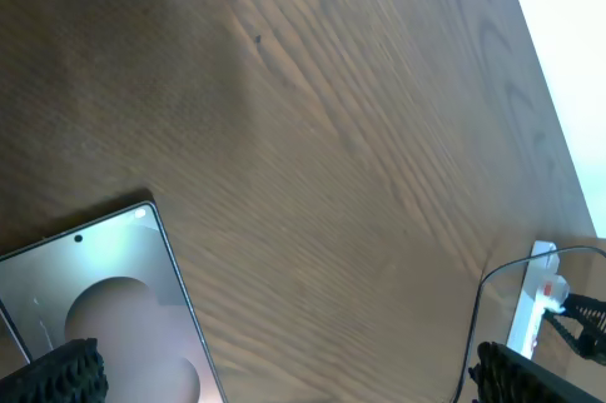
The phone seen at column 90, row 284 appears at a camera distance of 7.5 inches.
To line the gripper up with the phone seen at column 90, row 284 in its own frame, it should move 3.8 inches to the left and 1.5 inches down.
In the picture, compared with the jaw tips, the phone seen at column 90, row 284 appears higher.
